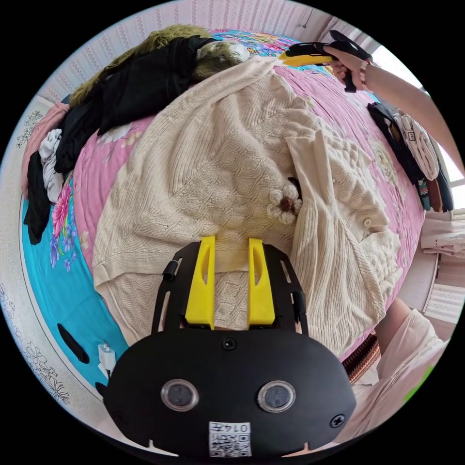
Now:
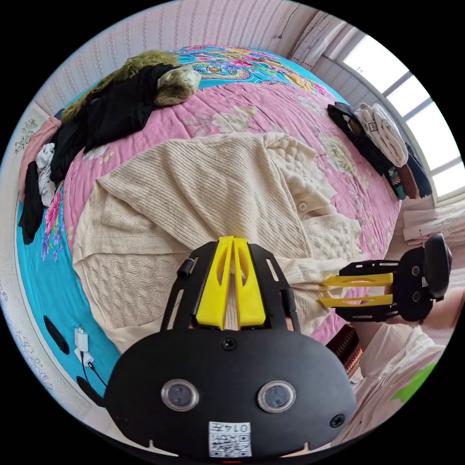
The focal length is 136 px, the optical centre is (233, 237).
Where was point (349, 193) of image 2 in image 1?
[393, 205]
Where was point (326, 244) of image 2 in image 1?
[378, 261]
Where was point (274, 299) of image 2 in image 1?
on the gripper
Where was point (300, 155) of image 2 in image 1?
[360, 161]
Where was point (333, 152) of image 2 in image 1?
[380, 159]
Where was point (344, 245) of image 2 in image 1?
[388, 261]
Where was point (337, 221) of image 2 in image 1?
[387, 237]
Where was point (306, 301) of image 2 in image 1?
[362, 319]
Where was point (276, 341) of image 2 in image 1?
on the gripper
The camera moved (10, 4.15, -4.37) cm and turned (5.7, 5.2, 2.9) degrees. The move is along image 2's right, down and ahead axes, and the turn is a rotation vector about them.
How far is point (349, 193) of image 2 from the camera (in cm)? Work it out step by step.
Match in image 1: (393, 205)
Lens distortion: too large to triangulate
Depth: about 32.8 cm
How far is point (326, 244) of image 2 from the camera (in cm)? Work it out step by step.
Match in image 1: (378, 261)
Lens distortion: too large to triangulate
Depth: about 25.6 cm
